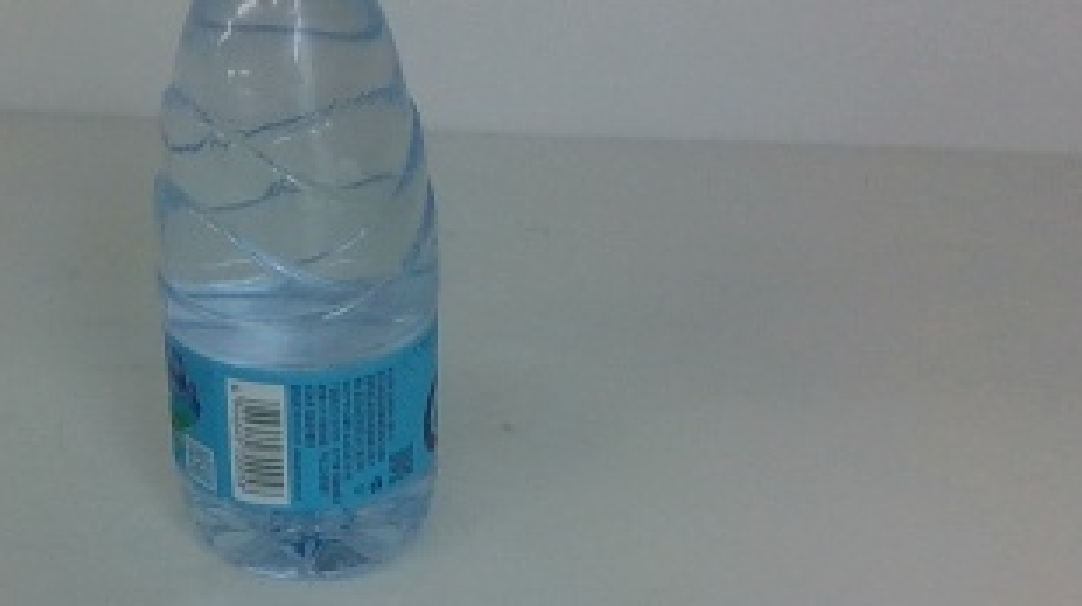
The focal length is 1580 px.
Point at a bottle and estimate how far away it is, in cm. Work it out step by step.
Location: (295, 180)
Edge pixels: (159, 206), (432, 206)
Apparent span = 432 − 159 = 273 px
Real span ≈ 6.0 cm
Distance from the camera = focal length × real span / apparent span = 1580 × 6.0 / 273 = 34.7 cm
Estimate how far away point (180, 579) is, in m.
0.401
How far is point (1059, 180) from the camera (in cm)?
60.1
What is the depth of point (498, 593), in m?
0.393
